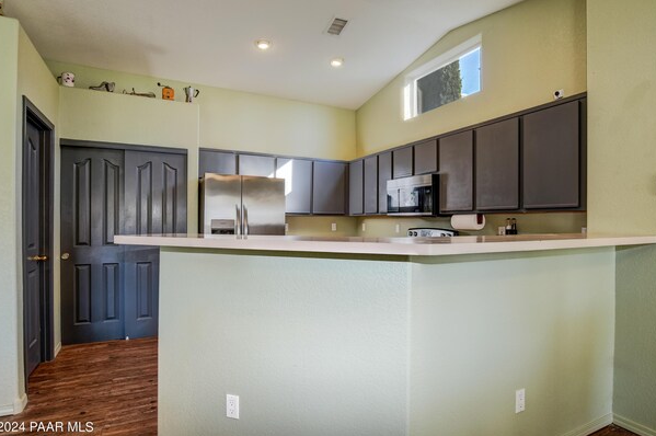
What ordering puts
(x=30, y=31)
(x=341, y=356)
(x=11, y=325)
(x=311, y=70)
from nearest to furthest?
(x=341, y=356) < (x=11, y=325) < (x=30, y=31) < (x=311, y=70)

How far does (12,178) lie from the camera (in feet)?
7.87

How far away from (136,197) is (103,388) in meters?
1.92

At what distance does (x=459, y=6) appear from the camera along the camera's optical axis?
11.0ft

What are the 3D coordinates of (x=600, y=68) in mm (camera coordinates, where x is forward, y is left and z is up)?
(2361, -1786, 979)

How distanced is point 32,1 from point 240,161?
7.66ft

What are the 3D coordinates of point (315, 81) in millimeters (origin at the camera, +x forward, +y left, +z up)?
(4854, 157, 1804)

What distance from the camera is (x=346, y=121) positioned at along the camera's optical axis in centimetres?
574

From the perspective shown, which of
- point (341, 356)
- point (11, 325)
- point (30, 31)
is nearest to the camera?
point (341, 356)

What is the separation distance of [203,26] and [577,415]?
4.30 metres

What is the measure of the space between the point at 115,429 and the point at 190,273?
1200mm

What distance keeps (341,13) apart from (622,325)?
11.2 feet

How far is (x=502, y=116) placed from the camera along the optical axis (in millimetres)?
3128

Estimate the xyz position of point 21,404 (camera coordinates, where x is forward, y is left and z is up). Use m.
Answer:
(2.43, 1.98, -1.21)

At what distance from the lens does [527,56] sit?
10.6 feet

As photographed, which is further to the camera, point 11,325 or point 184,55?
point 184,55

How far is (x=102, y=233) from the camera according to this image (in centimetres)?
382

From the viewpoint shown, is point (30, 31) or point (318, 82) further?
point (318, 82)

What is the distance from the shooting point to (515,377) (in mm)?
1808

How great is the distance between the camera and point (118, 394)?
8.76 feet

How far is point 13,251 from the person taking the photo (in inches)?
94.5

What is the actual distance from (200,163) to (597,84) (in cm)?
392
